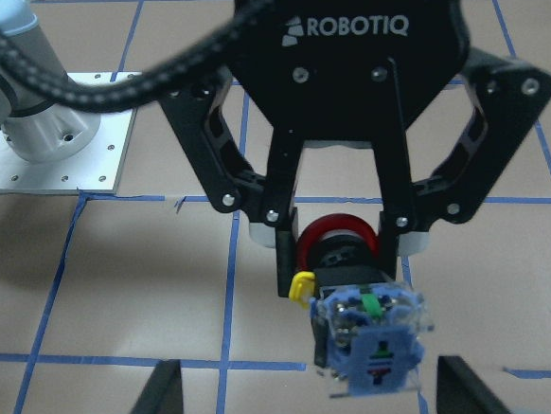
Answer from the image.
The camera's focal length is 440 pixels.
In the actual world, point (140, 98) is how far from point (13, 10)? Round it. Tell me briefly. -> Estimated: 51 centimetres.
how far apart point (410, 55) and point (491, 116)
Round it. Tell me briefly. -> roughly 4 centimetres
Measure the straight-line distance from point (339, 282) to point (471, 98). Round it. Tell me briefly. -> My estimate is 8 centimetres.
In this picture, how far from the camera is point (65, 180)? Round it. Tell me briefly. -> The depth is 70 centimetres.
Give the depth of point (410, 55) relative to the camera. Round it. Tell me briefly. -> The camera is 14 centimetres from point (410, 55).
